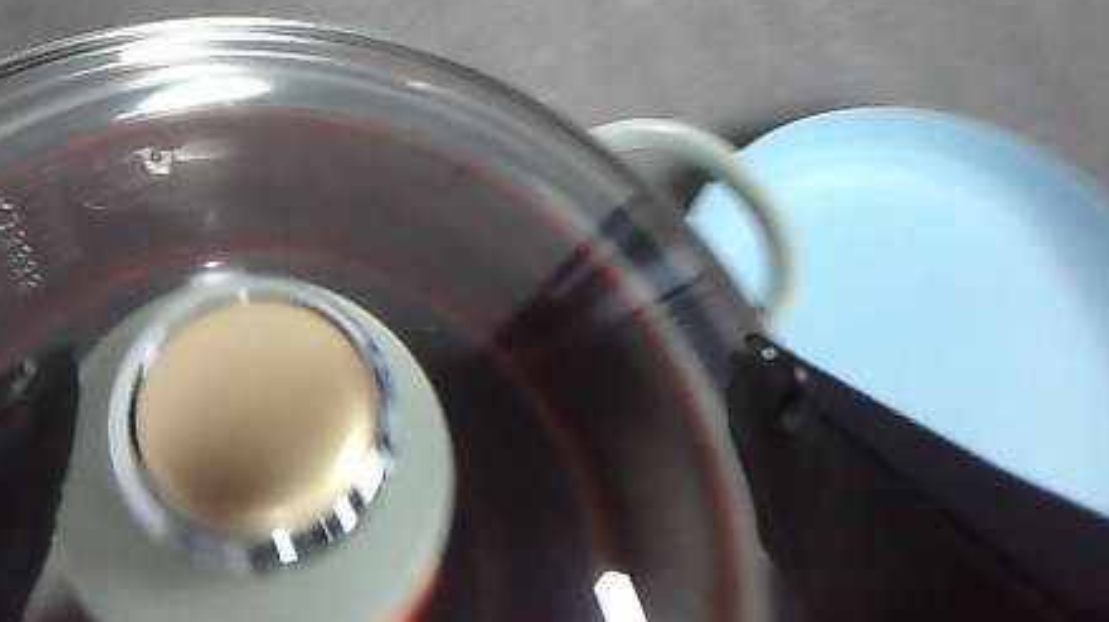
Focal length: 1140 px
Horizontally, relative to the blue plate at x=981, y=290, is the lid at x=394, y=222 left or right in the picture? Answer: left
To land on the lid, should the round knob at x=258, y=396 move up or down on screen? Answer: up
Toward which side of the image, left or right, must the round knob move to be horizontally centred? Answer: right
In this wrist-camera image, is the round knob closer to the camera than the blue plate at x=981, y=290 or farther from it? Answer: closer
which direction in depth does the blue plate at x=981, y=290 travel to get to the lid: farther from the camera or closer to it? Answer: closer
